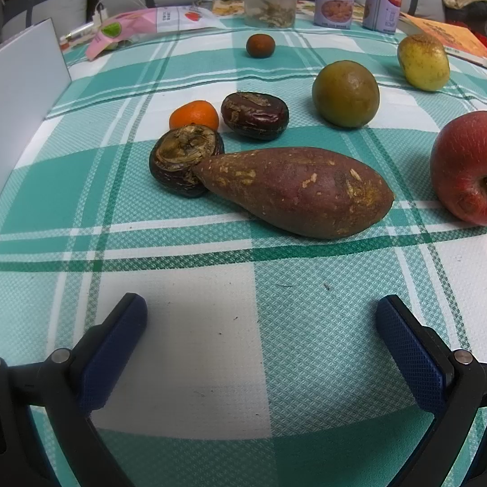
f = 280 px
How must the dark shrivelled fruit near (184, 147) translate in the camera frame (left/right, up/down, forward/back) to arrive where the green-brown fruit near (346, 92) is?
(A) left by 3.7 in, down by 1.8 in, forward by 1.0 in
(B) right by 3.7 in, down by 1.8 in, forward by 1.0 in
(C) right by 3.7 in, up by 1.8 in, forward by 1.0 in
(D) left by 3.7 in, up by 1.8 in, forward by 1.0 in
C
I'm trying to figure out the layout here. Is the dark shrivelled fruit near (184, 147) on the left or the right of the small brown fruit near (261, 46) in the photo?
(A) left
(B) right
A
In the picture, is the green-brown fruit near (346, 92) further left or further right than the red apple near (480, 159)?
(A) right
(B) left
B
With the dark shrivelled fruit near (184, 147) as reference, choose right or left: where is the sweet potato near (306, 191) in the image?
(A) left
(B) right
B
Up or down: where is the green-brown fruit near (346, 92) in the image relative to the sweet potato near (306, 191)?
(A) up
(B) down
A
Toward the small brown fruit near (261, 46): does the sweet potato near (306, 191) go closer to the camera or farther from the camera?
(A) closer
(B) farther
B
